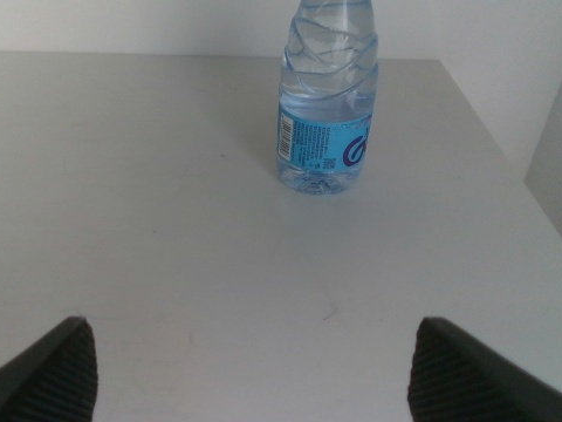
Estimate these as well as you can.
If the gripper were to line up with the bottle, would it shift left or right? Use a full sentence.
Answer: The lateral correction needed for the bottle is to the right.
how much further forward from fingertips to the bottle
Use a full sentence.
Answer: In the pointing direction, the distance still to close between the jaws and the bottle is 242 millimetres.
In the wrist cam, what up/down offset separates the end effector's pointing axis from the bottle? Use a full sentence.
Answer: Aligning the fingers with the bottle, as seen in the wrist camera, takes a vertical move of 38 millimetres up.
